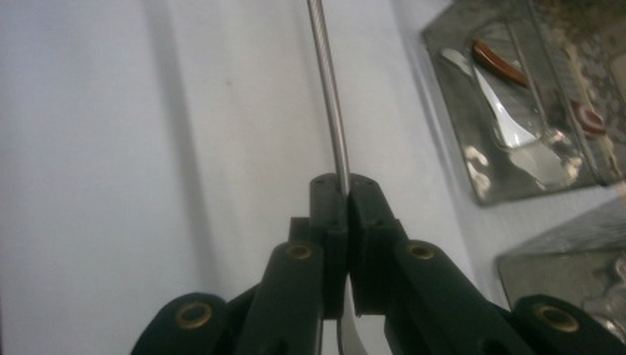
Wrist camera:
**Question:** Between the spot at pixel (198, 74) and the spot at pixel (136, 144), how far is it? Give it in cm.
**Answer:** About 4.8 centimeters.

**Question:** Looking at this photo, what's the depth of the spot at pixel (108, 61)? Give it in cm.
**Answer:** Somewhere near 14.5 centimeters.

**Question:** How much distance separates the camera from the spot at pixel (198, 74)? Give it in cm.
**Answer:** 16.3 centimeters from the camera.

